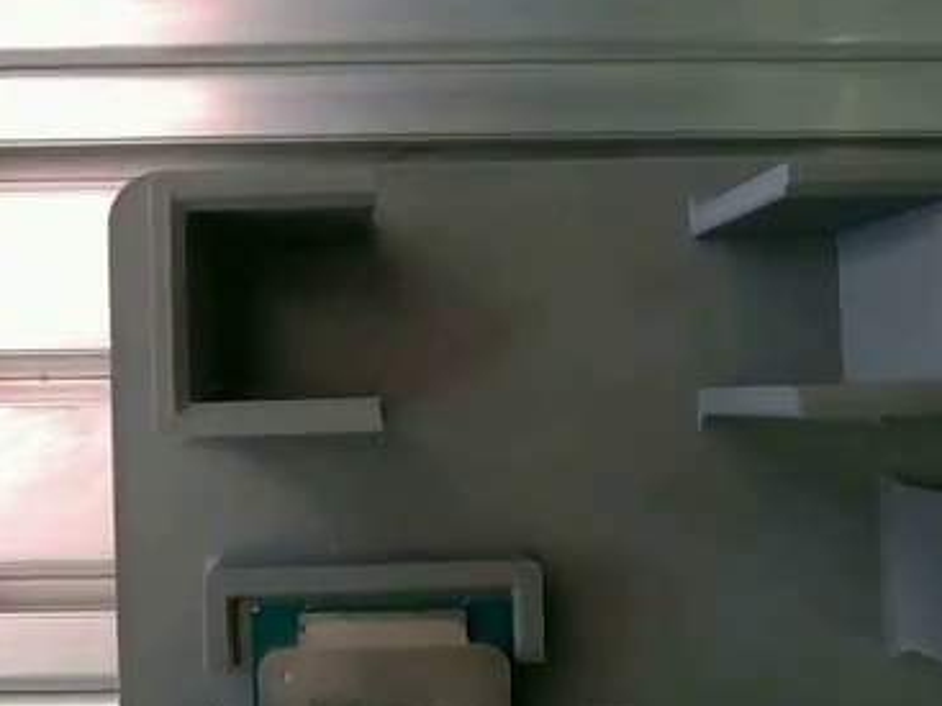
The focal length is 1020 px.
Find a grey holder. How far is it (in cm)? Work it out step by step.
Position in the image: (907, 227)
Edge pixels: (845, 161), (856, 417)
Apparent size = √((856 - 845)² + (417 - 161)²) = 256 px
Physical size ≈ 3.8 cm
Depth = focal length × physical size / apparent size = 1020 × 3.8 / 256 = 15.1 cm
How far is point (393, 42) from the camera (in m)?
0.196
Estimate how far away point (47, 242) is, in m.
0.194
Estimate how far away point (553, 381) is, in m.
0.188
